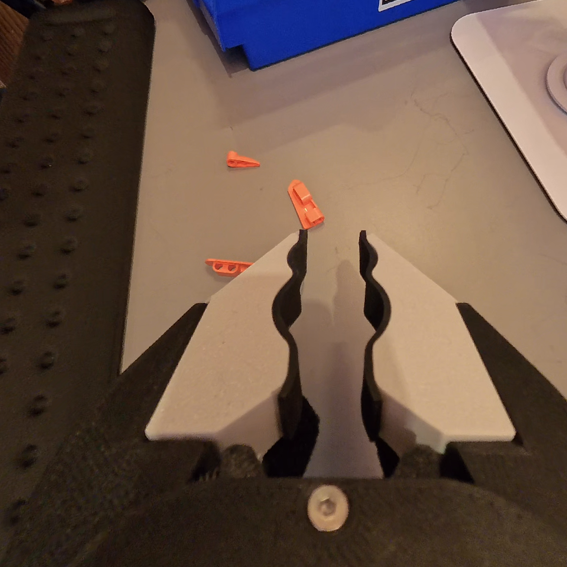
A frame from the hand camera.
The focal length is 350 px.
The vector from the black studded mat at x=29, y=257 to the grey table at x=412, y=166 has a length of 24.2 cm.
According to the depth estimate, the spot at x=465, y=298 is 19.3 cm from the camera.
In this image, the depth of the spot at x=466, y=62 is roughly 25.3 cm.
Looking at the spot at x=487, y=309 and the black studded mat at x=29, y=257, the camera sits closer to the spot at x=487, y=309.
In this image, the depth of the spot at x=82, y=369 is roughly 19.6 cm.
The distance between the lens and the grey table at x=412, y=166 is 23.0 cm.
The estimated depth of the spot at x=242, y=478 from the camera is 5.5 cm.
